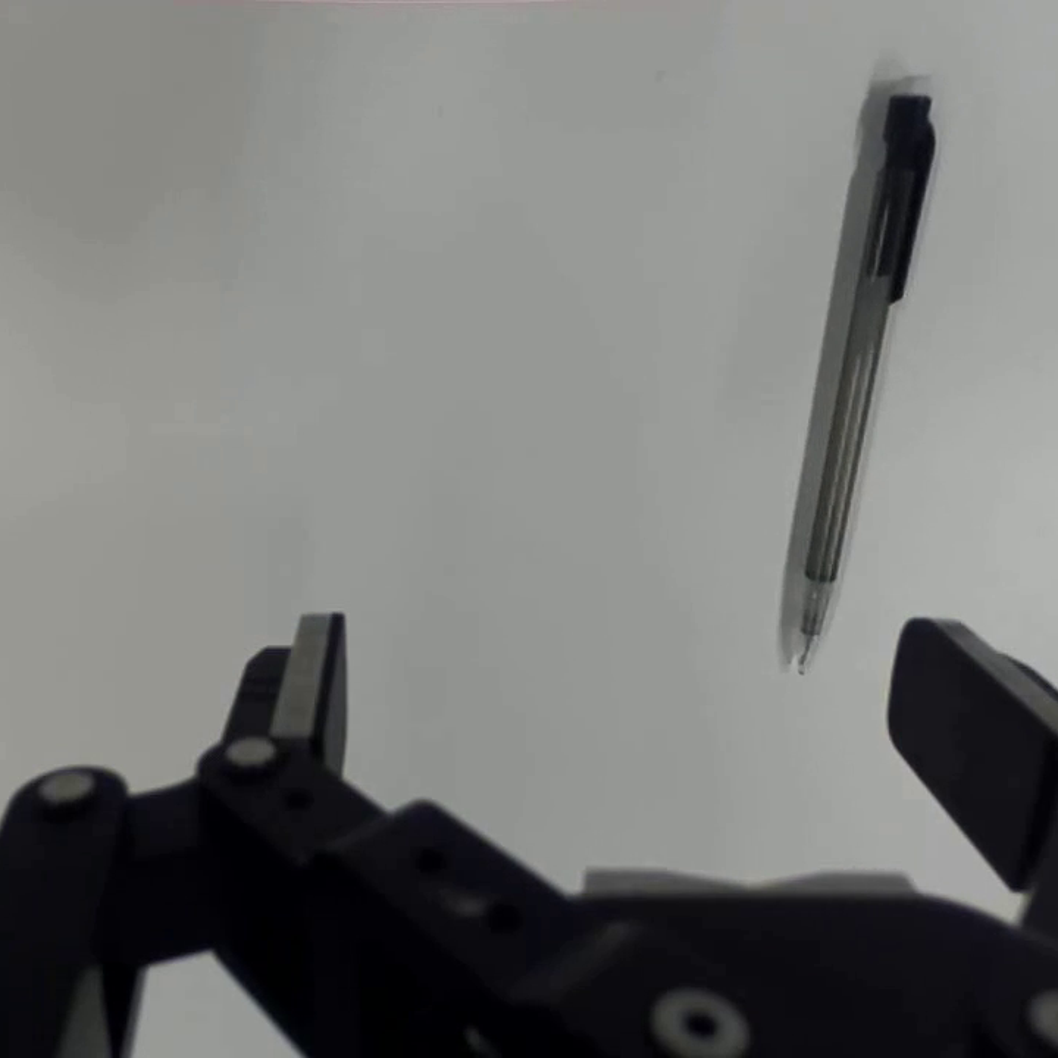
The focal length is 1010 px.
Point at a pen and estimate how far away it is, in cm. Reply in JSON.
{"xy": [905, 127], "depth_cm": 22.6}
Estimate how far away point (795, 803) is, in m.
0.30
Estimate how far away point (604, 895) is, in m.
0.09
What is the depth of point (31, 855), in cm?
9.7
